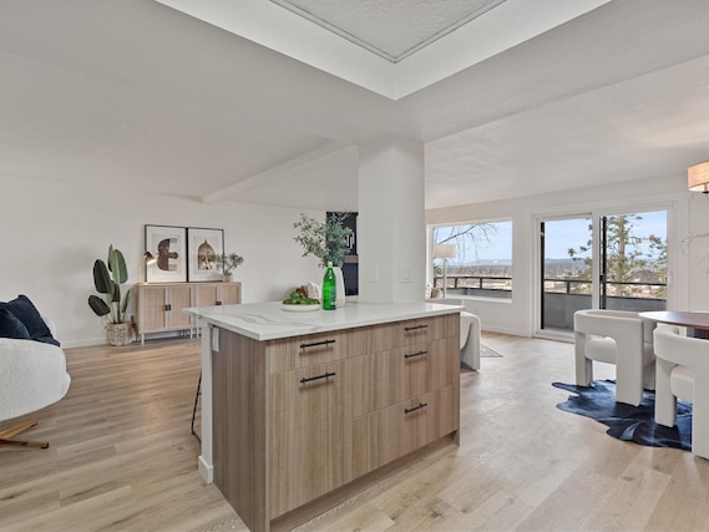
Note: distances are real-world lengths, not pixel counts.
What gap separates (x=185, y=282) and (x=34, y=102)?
3.73 meters

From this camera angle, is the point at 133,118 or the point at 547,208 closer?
the point at 133,118

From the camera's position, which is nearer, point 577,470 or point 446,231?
point 577,470

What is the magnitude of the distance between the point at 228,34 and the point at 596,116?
2.76 m

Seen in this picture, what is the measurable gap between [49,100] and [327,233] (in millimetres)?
2064

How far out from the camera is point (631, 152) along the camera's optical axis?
387 centimetres

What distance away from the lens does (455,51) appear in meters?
1.82

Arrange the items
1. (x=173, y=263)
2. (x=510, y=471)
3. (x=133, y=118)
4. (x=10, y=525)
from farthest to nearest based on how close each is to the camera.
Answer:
(x=173, y=263)
(x=133, y=118)
(x=510, y=471)
(x=10, y=525)

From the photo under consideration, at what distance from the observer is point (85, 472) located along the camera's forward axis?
2032 millimetres

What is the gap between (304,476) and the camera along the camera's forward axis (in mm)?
1645

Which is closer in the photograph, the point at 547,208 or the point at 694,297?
the point at 694,297

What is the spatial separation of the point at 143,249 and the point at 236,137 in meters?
3.36

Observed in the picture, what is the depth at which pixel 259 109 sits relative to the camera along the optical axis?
220 cm

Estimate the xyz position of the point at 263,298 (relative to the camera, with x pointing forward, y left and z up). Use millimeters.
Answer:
(6961, 1711, -605)

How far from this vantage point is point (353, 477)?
5.99ft

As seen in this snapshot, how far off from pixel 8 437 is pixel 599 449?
12.6ft

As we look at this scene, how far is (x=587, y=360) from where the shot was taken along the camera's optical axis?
3.65 meters

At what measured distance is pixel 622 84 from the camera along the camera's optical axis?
2406mm

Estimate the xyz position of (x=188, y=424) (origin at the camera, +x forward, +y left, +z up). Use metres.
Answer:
(2.68, 1.21, -1.15)

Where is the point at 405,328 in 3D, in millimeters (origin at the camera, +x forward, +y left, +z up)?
(2075, -277, -342)

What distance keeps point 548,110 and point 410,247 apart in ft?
4.69

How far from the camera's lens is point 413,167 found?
281 centimetres

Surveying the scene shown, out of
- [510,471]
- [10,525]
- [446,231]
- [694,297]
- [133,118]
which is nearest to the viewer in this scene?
[10,525]
